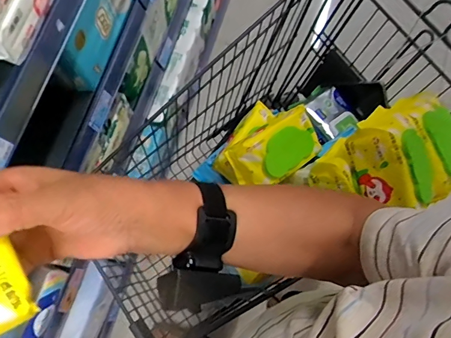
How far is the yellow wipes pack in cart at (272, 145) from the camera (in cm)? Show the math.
Edges: (235, 178), (312, 125)
Real size ≈ 16.5 cm
Apparent size = √((312 − 235)² + (178 − 125)²) = 93 px
Focal length ≈ 410 px
Depth = focal length × real size / apparent size = 410 × 16.5 / 93 = 72.7 cm
